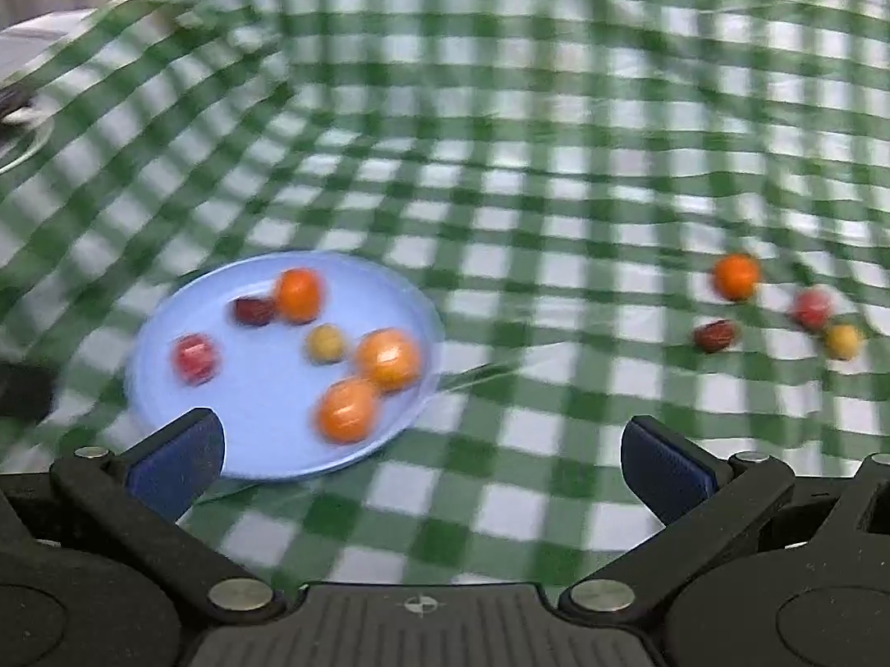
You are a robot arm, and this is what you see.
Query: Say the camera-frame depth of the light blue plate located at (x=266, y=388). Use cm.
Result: 37.5cm from the camera.
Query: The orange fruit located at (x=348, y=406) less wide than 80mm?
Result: Yes.
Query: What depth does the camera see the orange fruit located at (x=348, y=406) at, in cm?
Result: Approximately 33.6cm.
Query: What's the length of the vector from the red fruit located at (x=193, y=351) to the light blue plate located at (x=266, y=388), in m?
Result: 0.052m or so.
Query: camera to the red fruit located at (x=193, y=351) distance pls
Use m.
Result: Looks like 0.365m.
